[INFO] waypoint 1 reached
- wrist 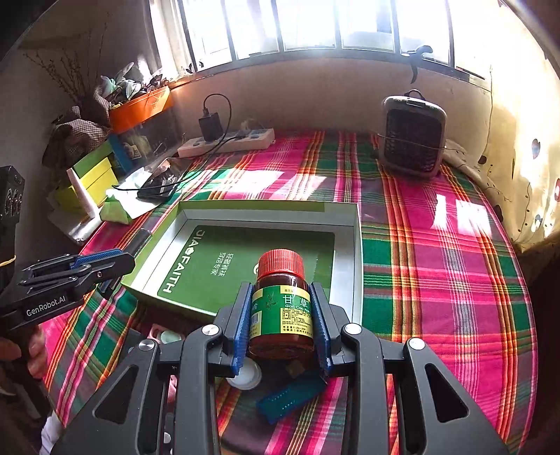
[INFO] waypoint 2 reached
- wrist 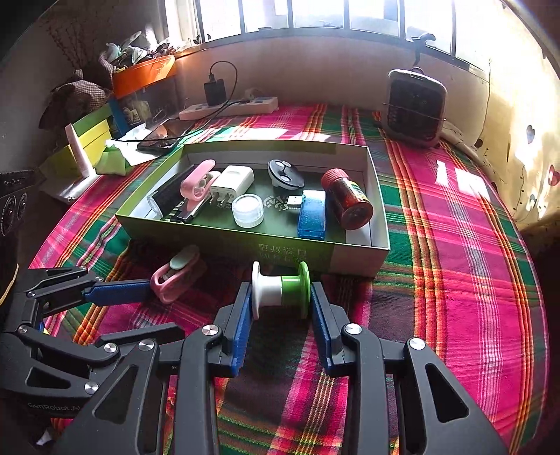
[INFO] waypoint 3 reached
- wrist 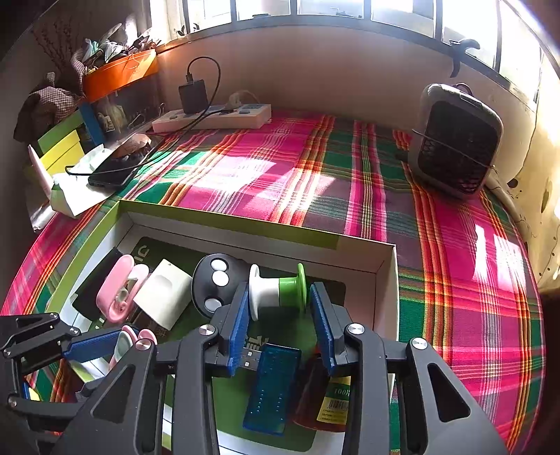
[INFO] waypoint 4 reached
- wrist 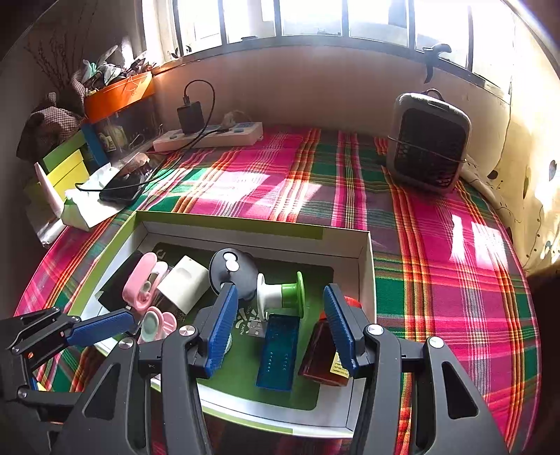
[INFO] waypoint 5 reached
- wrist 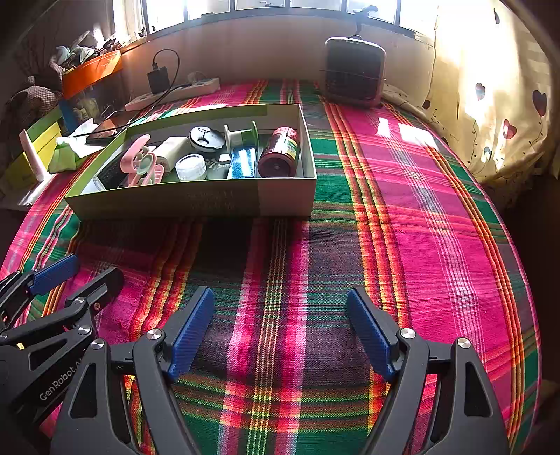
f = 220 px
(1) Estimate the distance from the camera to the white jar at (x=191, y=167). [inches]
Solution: 6.7
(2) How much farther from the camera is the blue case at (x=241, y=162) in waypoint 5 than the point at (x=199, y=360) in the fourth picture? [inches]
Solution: 4.4
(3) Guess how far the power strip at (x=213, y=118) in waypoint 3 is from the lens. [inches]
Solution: 13.2
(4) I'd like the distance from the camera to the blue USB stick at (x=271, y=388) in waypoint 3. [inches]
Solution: 3.6
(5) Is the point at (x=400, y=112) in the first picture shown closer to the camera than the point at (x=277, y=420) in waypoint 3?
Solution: No.
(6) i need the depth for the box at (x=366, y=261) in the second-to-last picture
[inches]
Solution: 6.2
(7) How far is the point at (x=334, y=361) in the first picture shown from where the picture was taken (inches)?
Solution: 2.6
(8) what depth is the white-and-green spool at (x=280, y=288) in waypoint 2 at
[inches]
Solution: 4.5
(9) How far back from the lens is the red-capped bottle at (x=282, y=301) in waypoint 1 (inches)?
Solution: 3.8
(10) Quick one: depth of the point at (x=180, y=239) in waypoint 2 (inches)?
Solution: 6.6
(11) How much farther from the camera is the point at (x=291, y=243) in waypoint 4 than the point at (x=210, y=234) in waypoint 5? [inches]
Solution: 1.4
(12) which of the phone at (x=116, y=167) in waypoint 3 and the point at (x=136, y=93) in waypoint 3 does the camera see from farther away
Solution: point at (x=136, y=93) in waypoint 3
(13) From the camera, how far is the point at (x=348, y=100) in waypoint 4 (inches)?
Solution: 14.7
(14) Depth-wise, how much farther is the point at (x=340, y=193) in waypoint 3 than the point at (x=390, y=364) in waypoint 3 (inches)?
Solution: 5.9
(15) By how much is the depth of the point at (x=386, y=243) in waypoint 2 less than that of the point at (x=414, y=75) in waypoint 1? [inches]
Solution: 6.9
